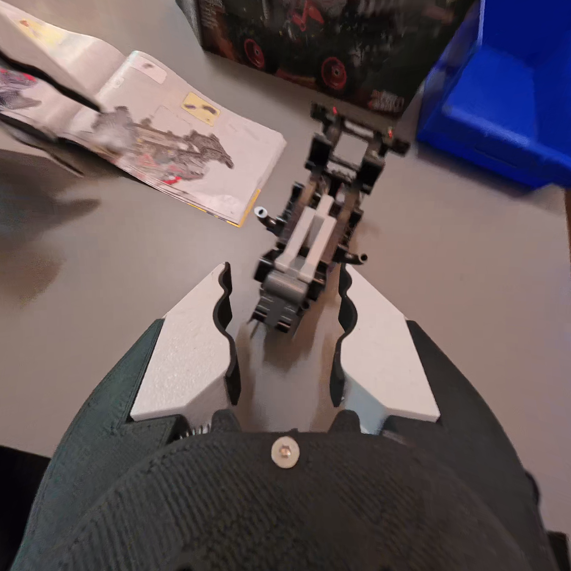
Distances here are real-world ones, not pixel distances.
distance from the spot at pixel column 263, row 85 to the spot at pixel column 531, row 292: 40.8 cm.
the spot at pixel column 547, row 143 camera range: 33.7 cm.
the spot at pixel column 328, row 539 z-depth: 3.9 cm.
farther from camera (the spot at pixel column 329, row 142 vs the spot at pixel column 367, row 31): The spot at pixel column 367, row 31.
